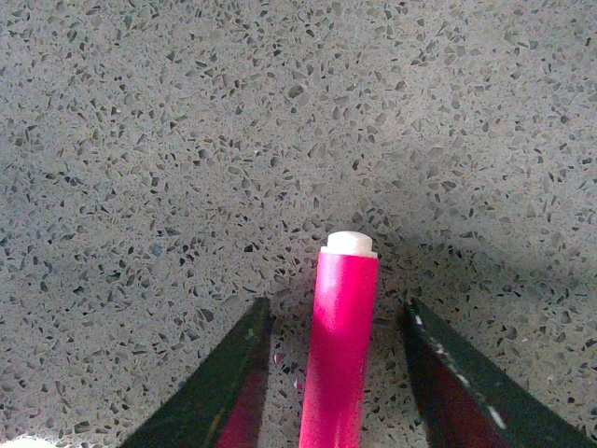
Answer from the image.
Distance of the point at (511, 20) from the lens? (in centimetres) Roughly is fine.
approx. 10 cm
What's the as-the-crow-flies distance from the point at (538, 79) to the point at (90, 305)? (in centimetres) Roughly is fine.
approx. 14 cm
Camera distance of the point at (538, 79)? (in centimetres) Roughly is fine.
approx. 10 cm
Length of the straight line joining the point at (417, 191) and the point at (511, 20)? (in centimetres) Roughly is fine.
approx. 6 cm
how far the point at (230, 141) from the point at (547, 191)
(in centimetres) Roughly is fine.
approx. 9 cm
